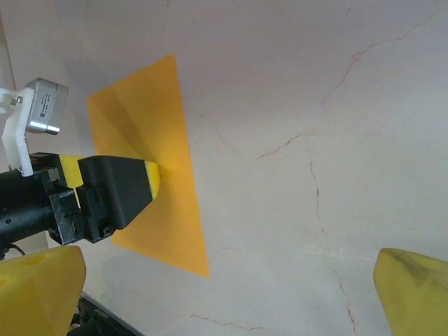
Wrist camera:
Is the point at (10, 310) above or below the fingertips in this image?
In the image, the point at (10, 310) is below the fingertips.

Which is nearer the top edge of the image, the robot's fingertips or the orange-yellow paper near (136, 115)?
The orange-yellow paper near (136, 115) is closer to the top edge than the robot's fingertips.

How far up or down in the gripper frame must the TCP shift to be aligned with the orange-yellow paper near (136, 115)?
Go 2.5 cm down.

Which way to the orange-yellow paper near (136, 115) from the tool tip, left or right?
Left, that's it.

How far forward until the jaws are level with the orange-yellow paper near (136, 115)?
21.6 cm ahead.

